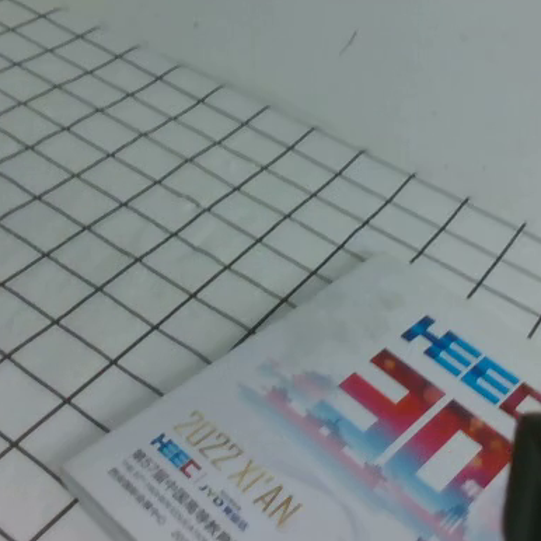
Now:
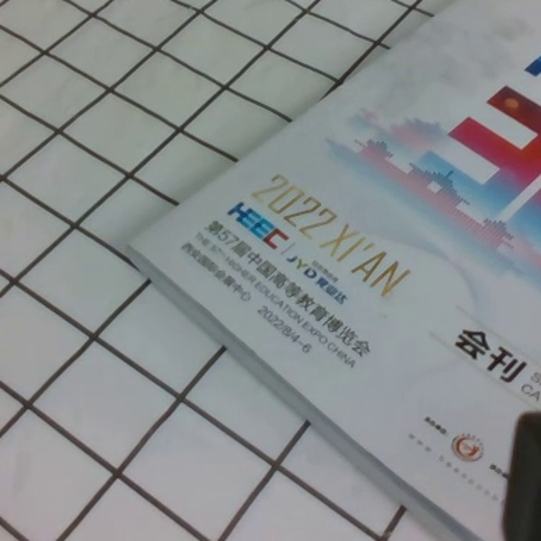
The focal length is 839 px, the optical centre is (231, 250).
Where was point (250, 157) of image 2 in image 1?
[173, 393]
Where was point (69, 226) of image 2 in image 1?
[9, 444]
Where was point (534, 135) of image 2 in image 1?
[406, 392]
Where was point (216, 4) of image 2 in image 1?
[152, 255]
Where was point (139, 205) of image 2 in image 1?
[73, 429]
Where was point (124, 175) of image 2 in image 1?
[61, 400]
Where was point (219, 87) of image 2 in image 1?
[150, 327]
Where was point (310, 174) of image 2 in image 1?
[223, 412]
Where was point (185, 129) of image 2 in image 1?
[118, 362]
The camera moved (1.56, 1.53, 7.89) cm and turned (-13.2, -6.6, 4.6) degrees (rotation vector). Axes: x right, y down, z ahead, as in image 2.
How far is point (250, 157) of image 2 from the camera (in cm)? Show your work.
Match in image 1: (173, 393)
Lens distortion: small
Corrected for the turn = (173, 393) rotated by (13.2, 6.6, -4.6) degrees = (274, 198)
Shift in y = 198 - 157 = 41 px
Pixels from centre = 198 - 250 = -52 px
Depth = (focal length * move down - pixels from centre * move ahead) / shift = (839 * 1.53 - (-52) * 7.89) / 41 = (1283.67 - (-410.28)) / 41 = 1693.95 / 41 = 41.3 cm
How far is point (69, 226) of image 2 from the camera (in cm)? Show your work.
Match in image 1: (9, 444)
Lens distortion: small
Corrected for the turn = (9, 444) rotated by (13.2, 6.6, -4.6) degrees = (122, 258)
Shift in x = 122 - 69 = 53 px
Pixels from centre = 122 - 231 = -109 px
Depth = (focal length * move right - pixels from centre * move ahead) / shift = (839 * 1.56 - (-109) * 7.89) / 53 = (1308.84 - (-860.01)) / 53 = 2168.85 / 53 = 40.9 cm
